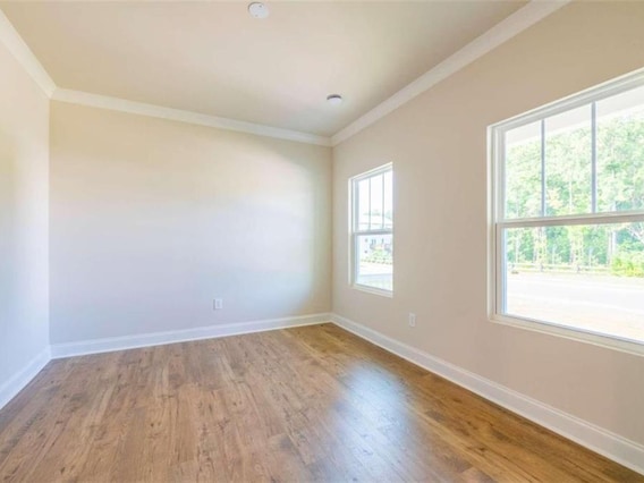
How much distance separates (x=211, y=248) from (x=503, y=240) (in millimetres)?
3062

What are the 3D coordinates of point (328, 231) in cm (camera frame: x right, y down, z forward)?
(8, -14, 456)

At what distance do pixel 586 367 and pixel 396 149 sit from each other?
7.77 feet

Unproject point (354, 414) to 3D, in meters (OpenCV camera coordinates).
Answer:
(0.21, 1.18, 2.09)

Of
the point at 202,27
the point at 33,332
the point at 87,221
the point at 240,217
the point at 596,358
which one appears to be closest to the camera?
the point at 596,358

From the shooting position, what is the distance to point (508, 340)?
2226 millimetres

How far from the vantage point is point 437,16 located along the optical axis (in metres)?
2.11

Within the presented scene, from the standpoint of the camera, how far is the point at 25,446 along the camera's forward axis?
5.56 ft

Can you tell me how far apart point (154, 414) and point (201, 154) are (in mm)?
2786

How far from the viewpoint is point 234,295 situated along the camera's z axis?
152 inches

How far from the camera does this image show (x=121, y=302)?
3252mm

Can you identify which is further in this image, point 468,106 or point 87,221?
point 87,221

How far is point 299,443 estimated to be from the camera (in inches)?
69.8

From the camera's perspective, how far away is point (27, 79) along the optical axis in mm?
2473

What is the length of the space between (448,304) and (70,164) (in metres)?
3.92

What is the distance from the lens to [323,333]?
3.92 metres

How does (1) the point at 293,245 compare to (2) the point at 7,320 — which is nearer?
(2) the point at 7,320

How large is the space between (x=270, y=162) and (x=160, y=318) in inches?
93.1

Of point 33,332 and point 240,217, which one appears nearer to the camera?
point 33,332

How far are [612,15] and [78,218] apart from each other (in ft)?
14.5

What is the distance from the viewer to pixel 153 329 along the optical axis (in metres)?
3.42

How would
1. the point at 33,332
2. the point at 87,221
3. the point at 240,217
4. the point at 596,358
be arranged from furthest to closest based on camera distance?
the point at 240,217
the point at 87,221
the point at 33,332
the point at 596,358

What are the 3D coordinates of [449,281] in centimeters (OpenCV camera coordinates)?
(108, 34, 268)
